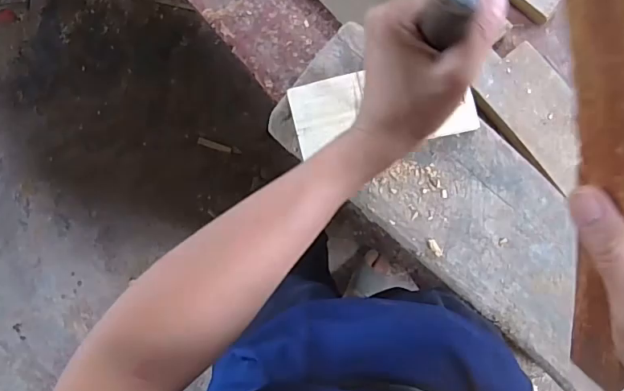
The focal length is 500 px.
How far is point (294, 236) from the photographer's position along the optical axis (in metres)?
0.296

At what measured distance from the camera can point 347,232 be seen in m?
1.253

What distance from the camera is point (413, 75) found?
0.895 feet

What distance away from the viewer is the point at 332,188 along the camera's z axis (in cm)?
29.7

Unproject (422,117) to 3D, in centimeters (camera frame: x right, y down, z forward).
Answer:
(6.4, -4.7, 28.3)

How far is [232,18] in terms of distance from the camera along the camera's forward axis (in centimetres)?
66.0

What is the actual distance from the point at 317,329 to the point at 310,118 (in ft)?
0.684

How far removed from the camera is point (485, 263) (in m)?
0.465

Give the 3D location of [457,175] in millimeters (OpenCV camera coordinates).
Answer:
(141, -23, 470)

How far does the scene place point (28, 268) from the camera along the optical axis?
1.289 m

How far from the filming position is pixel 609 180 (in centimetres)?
17.7

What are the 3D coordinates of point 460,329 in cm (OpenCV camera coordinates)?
(11.8, 10.3, 36.8)

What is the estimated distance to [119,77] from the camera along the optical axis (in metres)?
1.329
